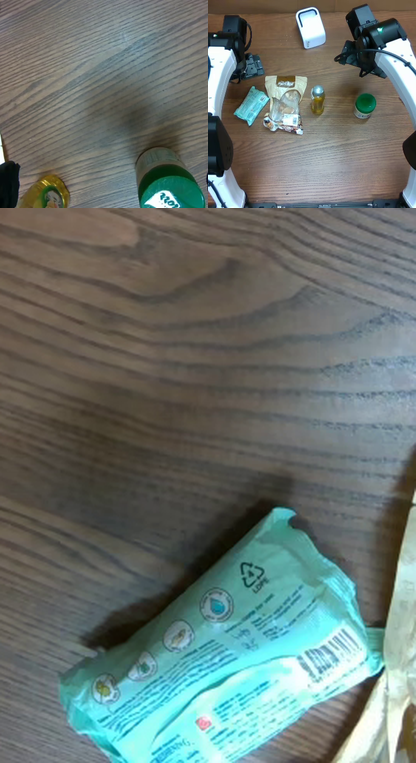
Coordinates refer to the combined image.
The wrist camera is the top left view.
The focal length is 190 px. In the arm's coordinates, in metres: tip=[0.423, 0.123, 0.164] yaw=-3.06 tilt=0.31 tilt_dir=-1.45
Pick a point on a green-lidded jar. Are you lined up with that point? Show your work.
Green-lidded jar: at (169, 182)
Going straight down, the gripper lands at: (119, 113)
Error right in the picture ≈ 0.049 m
Error up in the picture ≈ -0.051 m
Picture right, in the arm's axes = (cos(yaw), sin(yaw)) = (cos(-3.06), sin(-3.06)) = (-0.997, -0.082)
Picture up, in the arm's axes = (-sin(yaw), cos(yaw)) = (0.082, -0.997)
Move = error right × picture right + error up × picture up = 0.049 × (-0.997, -0.082) + (-0.051) × (0.082, -0.997) = (-0.053, 0.047) m
New position = tip + move = (0.423, 0.123) + (-0.053, 0.047) = (0.370, 0.170) m
Length of the move = √((-0.053)² + 0.047²) = 0.071 m
Lined up (within 0.02 m)? 0.071 ≥ 0.02, so no
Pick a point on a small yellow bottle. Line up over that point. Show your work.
Small yellow bottle: at (45, 194)
Going straight down, the gripper lands at: (119, 113)
Error right in the picture ≈ -0.092 m
Error up in the picture ≈ -0.099 m
Picture right, in the arm's axes = (cos(yaw), sin(yaw)) = (cos(-3.06), sin(-3.06)) = (-0.997, -0.082)
Picture up, in the arm's axes = (-sin(yaw), cos(yaw)) = (0.082, -0.997)
Move = error right × picture right + error up × picture up = -0.092 × (-0.997, -0.082) + (-0.099) × (0.082, -0.997) = (0.084, 0.106) m
New position = tip + move = (0.423, 0.123) + (0.084, 0.106) = (0.507, 0.229) m
Length of the move = √(0.084² + 0.106²) = 0.135 m
Lined up already (within 0.02 m)? 0.135 ≥ 0.02, so no
